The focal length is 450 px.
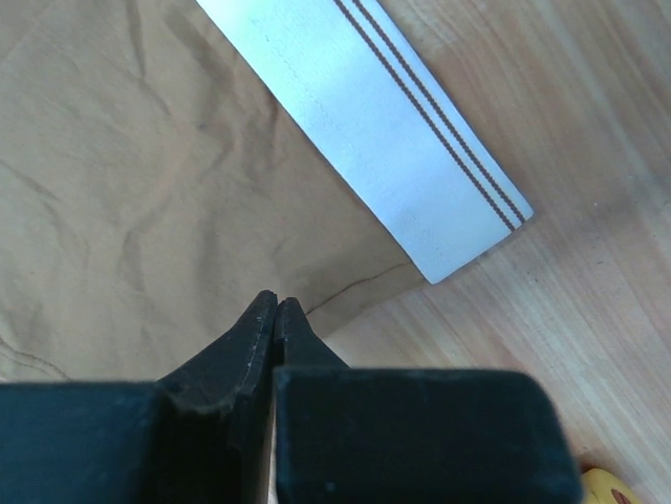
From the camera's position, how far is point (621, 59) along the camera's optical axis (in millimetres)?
121

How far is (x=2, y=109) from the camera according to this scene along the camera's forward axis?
0.136m

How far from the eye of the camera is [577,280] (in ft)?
0.494

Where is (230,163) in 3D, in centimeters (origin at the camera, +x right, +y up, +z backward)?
(-3.4, 2.8, -14.0)

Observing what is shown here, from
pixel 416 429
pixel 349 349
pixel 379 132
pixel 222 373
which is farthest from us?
pixel 349 349

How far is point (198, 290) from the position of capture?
0.163 m

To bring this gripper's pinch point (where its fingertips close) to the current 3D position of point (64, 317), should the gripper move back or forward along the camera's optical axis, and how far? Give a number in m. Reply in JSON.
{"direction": "forward", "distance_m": 0.027}

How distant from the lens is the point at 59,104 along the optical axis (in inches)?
5.29

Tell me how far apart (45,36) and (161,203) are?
0.060m

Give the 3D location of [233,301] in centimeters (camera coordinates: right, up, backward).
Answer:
(-3.8, -1.8, -16.5)

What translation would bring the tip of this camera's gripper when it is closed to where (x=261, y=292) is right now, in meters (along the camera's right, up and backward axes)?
(-0.006, 0.003, -0.003)

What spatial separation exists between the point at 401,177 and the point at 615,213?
65mm

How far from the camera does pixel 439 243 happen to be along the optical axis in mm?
139

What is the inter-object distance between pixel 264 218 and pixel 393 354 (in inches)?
2.76

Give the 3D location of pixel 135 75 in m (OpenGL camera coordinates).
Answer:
(-0.060, 0.053, -0.129)

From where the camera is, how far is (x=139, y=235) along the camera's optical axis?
6.06 inches

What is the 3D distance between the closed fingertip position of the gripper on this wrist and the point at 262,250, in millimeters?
19

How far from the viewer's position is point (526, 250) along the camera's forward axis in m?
0.147

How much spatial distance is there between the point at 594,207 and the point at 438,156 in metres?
0.050

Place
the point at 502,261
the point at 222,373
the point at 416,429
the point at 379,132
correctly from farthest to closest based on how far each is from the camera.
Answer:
the point at 502,261
the point at 379,132
the point at 222,373
the point at 416,429

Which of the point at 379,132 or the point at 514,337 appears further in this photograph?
the point at 514,337

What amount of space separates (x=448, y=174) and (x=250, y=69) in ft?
0.211

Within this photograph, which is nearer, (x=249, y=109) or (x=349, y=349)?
(x=249, y=109)

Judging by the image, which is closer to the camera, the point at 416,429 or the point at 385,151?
the point at 416,429

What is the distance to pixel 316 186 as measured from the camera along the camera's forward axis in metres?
0.142

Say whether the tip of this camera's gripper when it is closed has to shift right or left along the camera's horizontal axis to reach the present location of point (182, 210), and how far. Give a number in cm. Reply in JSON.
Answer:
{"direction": "left", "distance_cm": 3.2}

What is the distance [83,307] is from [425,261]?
0.438 ft
